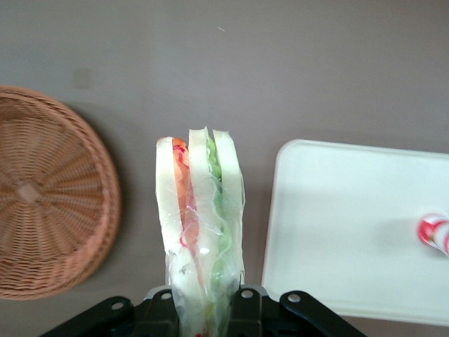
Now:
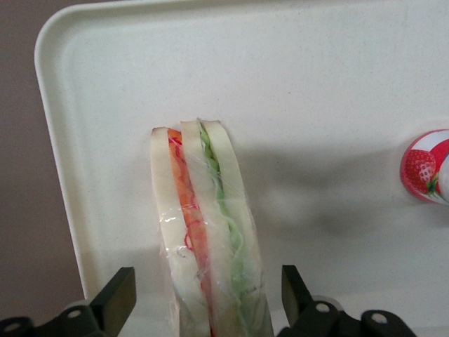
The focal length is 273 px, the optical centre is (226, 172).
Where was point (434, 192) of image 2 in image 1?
[431, 241]
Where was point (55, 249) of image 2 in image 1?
[250, 237]
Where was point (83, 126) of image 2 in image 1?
[284, 184]
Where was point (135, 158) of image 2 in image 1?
[302, 202]
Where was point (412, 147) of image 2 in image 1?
[423, 219]
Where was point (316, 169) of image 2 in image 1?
[380, 221]
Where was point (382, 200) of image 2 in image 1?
[406, 240]
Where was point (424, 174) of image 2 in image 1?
[428, 232]
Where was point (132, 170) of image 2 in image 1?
[299, 207]
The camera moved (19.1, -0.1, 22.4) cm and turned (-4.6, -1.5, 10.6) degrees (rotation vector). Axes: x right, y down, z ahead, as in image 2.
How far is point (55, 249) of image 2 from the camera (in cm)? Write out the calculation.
Same point in image 1: (250, 237)
Lens distortion: small
With the camera's turn undone = (250, 237) rotated by (4.6, 1.5, -10.6) degrees = (266, 208)
Parallax in x = 266 - 55 = 211 px
Pixels from centre = 266 - 226 = 40 px
Depth = (focal length * move right - pixels from centre * move ahead) / parallax = (273 * 19.1 - 40 * 22.4) / 211 = (5214.3 - 896) / 211 = 4318.3 / 211 = 20.5 cm
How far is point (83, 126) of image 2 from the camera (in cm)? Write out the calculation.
Same point in image 1: (284, 184)
Lens distortion: small
With the camera's turn undone = (284, 184) rotated by (4.6, 1.5, -10.6) degrees = (291, 151)
Parallax in x = 291 - 83 = 208 px
Pixels from centre = 291 - 226 = 65 px
Depth = (focal length * move right - pixels from centre * move ahead) / parallax = (273 * 19.1 - 65 * 22.4) / 208 = (5214.3 - 1456) / 208 = 3758.3 / 208 = 18.1 cm
